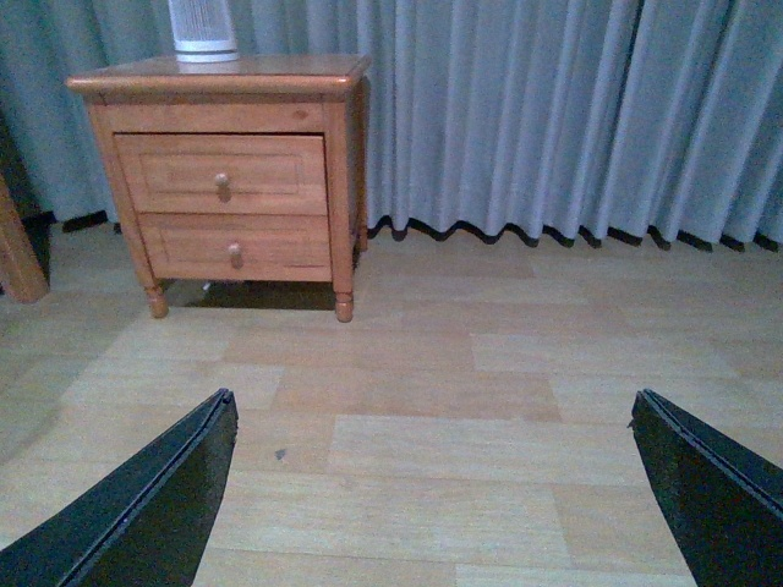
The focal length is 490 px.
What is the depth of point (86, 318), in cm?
109.2
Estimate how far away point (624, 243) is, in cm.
140.6
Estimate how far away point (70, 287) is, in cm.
120.8
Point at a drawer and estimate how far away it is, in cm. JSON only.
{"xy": [202, 174], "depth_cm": 88.2}
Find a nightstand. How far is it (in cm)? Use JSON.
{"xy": [235, 158], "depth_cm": 86.7}
